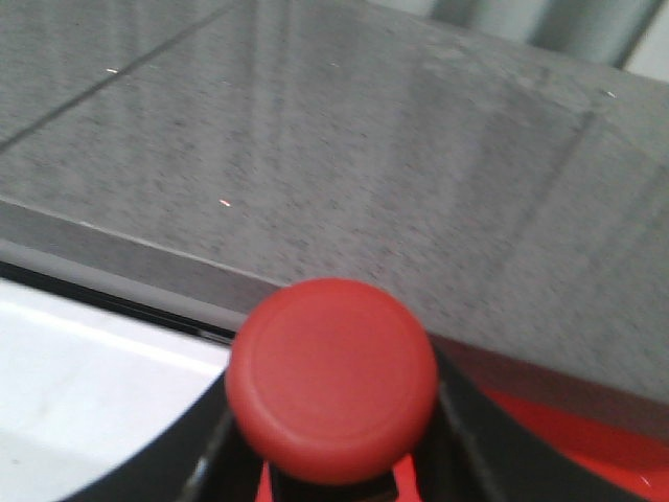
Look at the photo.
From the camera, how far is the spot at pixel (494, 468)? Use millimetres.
Around 67 mm
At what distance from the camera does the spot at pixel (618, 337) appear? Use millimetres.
Around 351 mm
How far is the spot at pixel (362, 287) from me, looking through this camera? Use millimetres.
Around 94 mm
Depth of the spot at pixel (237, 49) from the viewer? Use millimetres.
Around 574 mm
